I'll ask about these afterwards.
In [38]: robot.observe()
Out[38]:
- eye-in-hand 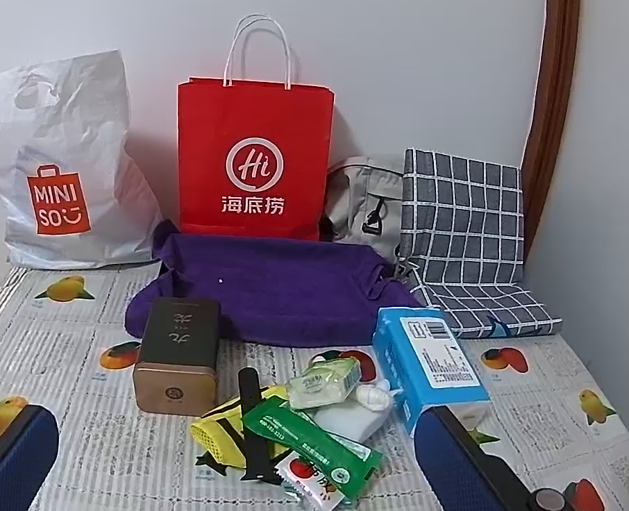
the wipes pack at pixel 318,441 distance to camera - 35.7 cm
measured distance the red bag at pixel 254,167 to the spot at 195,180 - 9.0 cm
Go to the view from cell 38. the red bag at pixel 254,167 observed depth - 62.8 cm
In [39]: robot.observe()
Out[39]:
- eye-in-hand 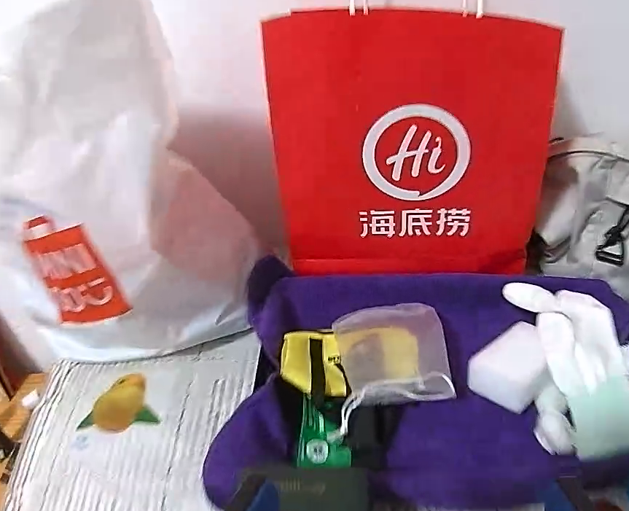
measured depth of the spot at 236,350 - 40.7 cm
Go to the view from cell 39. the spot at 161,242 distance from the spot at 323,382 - 16.0 cm
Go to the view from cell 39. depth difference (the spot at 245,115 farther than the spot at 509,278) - 6.5 cm
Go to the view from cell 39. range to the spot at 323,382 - 32.0 cm
